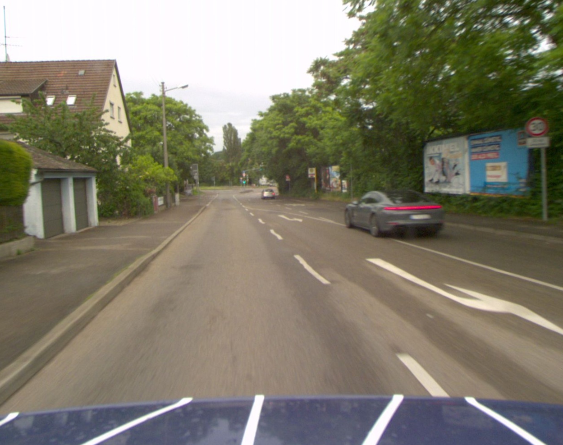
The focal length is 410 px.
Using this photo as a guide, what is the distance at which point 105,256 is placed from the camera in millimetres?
9744

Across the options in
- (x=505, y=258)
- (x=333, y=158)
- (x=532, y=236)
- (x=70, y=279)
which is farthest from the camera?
(x=333, y=158)

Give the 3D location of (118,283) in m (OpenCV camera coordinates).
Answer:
(-2.80, 1.02, 6.93)

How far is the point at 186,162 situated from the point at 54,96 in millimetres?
29786

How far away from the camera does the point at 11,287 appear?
6.59 m

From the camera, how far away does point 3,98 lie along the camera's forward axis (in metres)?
26.6

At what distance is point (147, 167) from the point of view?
28195 mm

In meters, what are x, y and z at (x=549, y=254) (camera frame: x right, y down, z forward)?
(6.13, 0.69, 9.89)

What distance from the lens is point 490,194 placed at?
16.2 metres

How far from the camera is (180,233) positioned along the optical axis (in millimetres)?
15143

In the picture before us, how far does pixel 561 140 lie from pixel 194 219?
16.5 m

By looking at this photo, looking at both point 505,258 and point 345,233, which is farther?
point 345,233

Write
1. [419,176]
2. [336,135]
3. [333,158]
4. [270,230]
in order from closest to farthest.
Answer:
[270,230] < [419,176] < [336,135] < [333,158]

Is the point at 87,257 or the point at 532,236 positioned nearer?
the point at 87,257

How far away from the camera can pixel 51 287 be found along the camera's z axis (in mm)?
6609

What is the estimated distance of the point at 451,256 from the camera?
32.1 feet

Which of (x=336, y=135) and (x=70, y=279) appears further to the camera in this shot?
(x=336, y=135)

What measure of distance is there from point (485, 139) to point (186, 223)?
1350cm

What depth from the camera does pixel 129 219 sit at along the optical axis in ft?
72.3

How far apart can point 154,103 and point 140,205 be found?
106 feet

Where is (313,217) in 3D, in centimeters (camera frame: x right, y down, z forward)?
(158, -33, 2170)

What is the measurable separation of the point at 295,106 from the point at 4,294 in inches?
1553

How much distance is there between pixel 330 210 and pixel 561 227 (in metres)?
15.3
